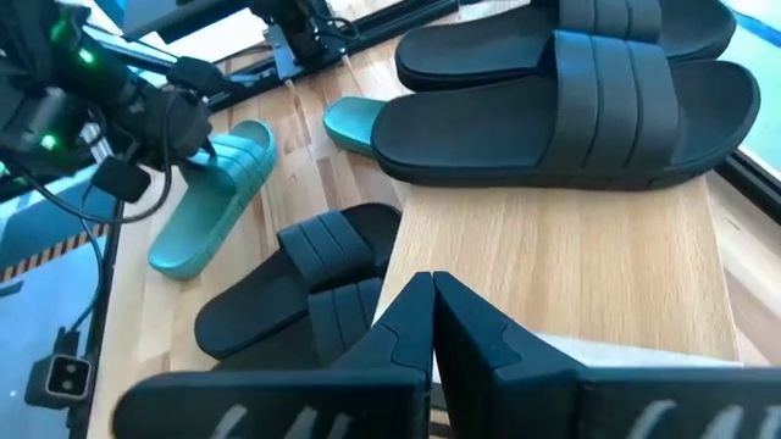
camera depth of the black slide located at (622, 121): 22.4cm
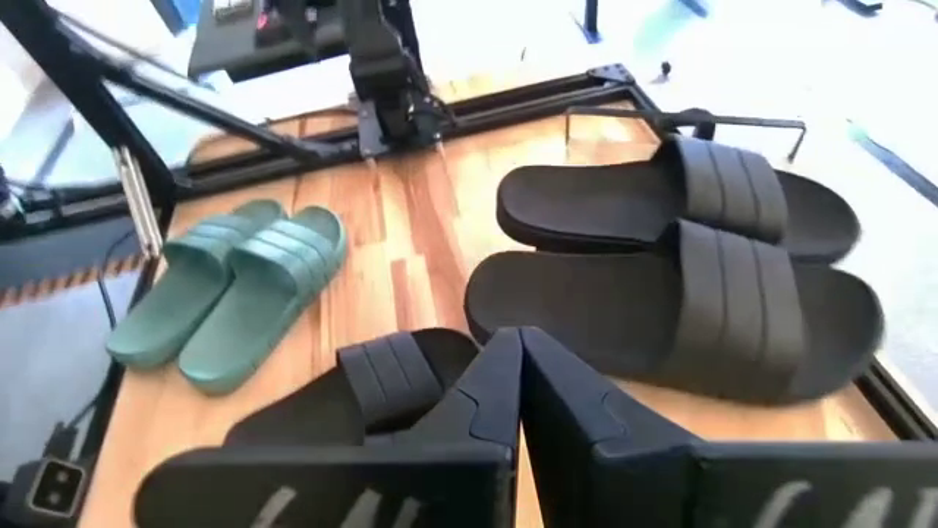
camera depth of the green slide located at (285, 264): 54.2cm
